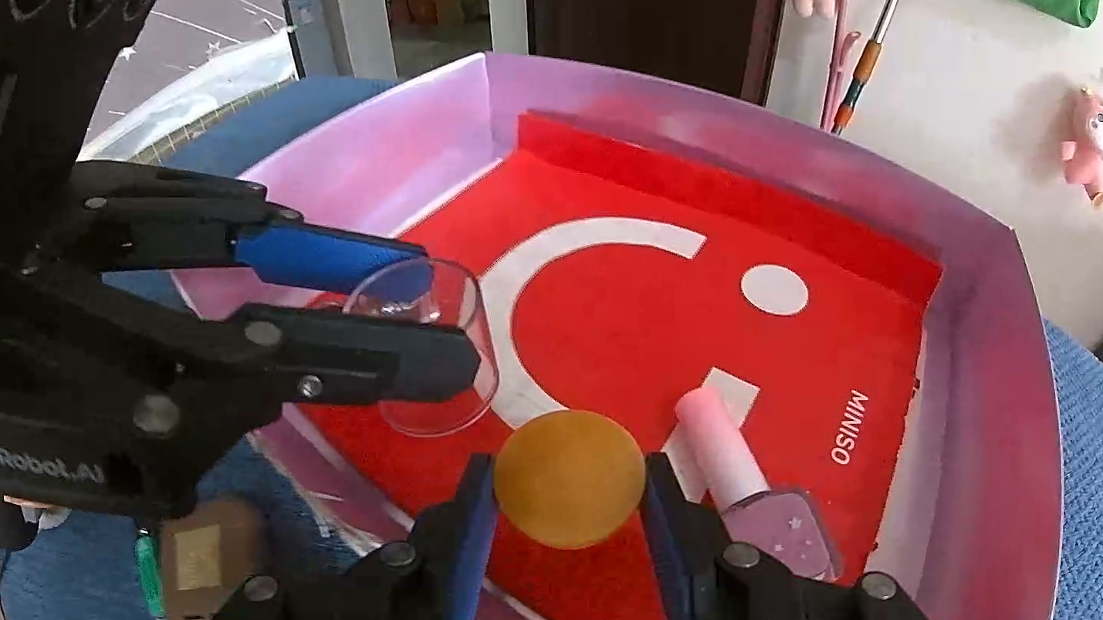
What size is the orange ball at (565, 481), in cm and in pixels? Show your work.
Real size: about 3.6 cm
Edges: (523, 532), (615, 422)
Size in pixels = sqrt((615 - 523)^2 + (532 - 422)^2) = 143 px
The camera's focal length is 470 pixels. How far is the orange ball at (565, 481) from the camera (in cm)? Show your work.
Depth = focal length * real size / size in pixels = 470 * 3.6 / 143 = 11.8 cm
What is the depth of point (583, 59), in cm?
103.8
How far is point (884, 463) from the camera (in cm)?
14.7
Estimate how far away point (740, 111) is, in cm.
19.7
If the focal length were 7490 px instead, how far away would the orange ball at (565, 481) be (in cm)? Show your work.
Depth = focal length * real size / size in pixels = 7490 * 3.6 / 143 = 188.6 cm
